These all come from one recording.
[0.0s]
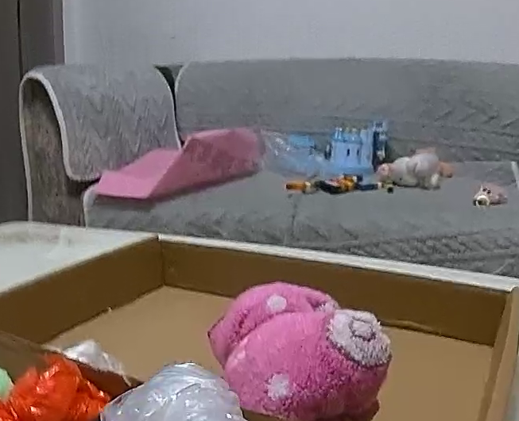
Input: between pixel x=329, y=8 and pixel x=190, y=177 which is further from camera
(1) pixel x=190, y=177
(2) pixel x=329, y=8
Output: 2
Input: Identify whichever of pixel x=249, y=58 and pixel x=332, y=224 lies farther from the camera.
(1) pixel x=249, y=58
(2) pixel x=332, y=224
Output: 1
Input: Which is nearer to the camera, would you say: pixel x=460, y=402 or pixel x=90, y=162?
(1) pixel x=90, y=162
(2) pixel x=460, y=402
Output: 2
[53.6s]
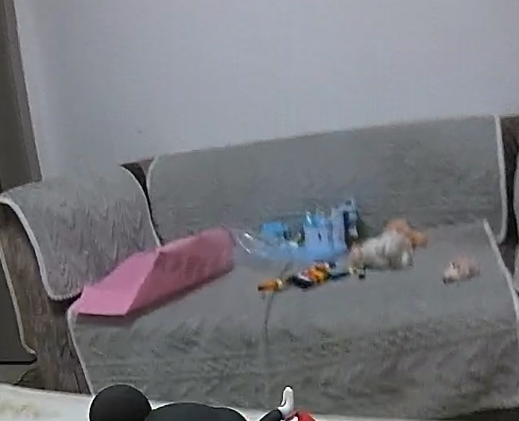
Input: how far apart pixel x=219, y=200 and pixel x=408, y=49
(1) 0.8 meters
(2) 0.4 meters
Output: 1
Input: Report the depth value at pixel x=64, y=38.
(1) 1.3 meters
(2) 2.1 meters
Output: 2
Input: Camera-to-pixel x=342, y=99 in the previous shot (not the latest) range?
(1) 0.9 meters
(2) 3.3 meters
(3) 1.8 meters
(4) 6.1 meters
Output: 3
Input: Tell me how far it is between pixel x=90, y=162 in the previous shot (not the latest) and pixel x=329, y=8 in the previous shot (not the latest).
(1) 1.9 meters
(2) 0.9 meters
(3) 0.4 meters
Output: 2
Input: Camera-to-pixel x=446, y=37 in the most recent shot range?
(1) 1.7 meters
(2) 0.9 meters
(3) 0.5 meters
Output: 1
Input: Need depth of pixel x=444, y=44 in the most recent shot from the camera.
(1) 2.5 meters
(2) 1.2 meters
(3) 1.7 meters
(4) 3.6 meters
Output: 3
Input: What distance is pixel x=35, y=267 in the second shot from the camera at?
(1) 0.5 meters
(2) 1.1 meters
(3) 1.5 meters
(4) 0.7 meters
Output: 3
